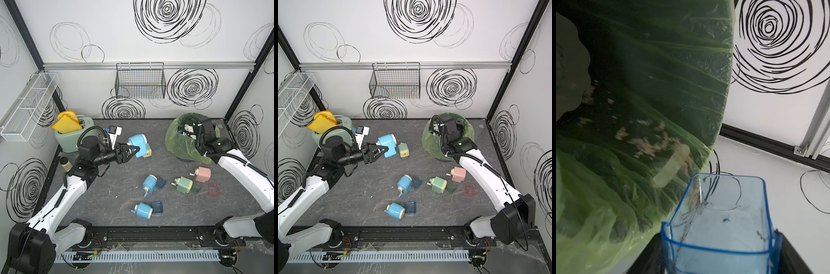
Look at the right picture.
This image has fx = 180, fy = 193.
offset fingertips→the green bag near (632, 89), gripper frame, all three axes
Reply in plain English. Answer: Estimate: 0.120 m to the left, 0.033 m up and 0.186 m forward.
